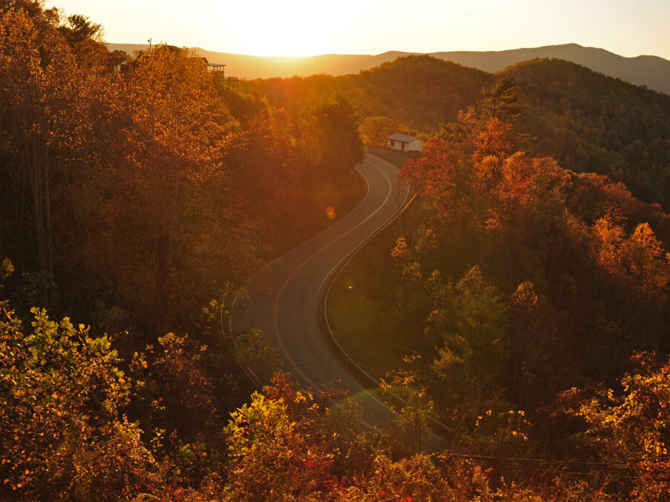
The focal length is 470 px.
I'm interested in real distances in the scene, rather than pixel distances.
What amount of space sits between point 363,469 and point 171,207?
1705 cm

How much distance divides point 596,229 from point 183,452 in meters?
47.8

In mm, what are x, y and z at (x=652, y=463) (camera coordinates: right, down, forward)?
(9654, 6455, 14374)

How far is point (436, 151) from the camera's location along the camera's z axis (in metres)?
51.6

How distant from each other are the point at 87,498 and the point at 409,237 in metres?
42.8

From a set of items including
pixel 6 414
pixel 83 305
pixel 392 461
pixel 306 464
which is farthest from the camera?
pixel 83 305

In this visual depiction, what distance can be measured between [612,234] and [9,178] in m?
53.6

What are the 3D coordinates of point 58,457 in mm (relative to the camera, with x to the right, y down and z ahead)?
(-5447, 4071, 9259)

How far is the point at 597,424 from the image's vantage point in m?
18.6

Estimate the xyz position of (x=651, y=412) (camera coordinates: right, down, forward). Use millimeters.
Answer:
(10667, 5433, 15918)

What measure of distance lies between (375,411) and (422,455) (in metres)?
11.4

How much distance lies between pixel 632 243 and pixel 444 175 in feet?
68.1

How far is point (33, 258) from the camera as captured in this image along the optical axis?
26796mm

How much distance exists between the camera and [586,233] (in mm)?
48204

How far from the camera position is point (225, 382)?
25811mm

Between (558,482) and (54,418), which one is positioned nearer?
(54,418)

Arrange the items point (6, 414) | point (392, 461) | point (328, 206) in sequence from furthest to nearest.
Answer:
point (328, 206) > point (392, 461) > point (6, 414)

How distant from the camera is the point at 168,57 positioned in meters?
33.1

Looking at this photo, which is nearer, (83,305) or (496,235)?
(83,305)

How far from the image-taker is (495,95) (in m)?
63.8

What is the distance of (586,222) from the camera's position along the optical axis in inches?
2498

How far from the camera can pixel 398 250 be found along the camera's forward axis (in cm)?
4532

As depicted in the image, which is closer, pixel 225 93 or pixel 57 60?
pixel 57 60
